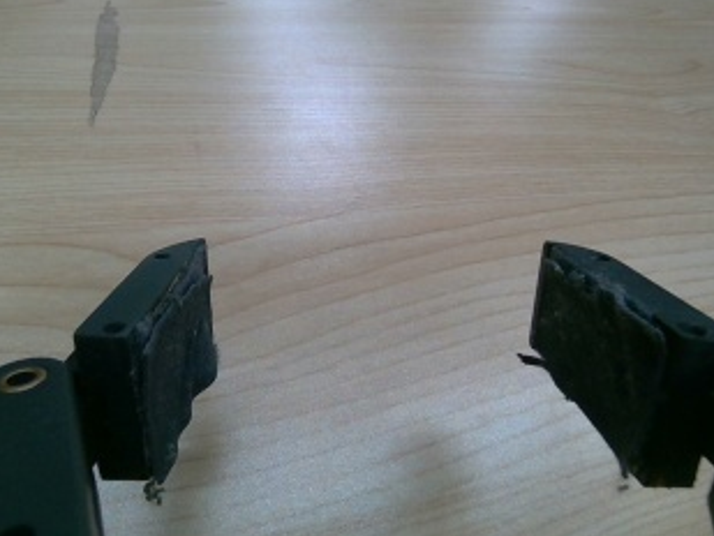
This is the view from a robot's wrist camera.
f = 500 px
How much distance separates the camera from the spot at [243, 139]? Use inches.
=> 6.9
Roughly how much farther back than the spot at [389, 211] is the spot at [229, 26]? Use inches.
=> 2.2
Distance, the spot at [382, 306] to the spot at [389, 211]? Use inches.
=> 1.5
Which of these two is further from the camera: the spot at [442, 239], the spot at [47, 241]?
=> spot at [442, 239]
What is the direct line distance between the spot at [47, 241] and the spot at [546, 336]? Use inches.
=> 5.1
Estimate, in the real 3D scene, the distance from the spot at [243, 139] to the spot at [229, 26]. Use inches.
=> 3.2
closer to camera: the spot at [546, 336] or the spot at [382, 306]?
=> spot at [546, 336]
